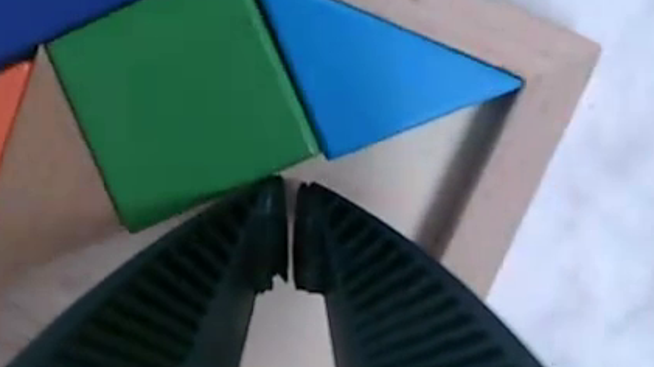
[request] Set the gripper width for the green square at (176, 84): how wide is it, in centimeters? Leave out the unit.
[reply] 3.6
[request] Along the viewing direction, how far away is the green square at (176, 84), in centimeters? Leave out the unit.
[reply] 11.9
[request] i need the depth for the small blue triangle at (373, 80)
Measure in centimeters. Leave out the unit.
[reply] 11.8
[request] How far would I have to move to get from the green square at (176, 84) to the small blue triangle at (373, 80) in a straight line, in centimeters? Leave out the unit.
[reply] 3.3
